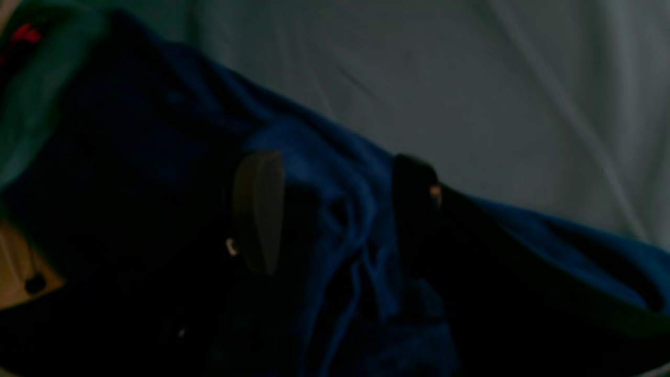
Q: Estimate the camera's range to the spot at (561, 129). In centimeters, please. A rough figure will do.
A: 17
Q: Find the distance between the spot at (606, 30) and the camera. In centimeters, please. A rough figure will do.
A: 18
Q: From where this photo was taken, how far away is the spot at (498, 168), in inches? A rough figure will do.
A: 7
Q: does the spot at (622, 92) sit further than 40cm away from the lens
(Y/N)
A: N
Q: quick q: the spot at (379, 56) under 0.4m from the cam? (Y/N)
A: Y
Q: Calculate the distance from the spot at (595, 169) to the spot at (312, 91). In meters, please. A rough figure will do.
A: 0.18
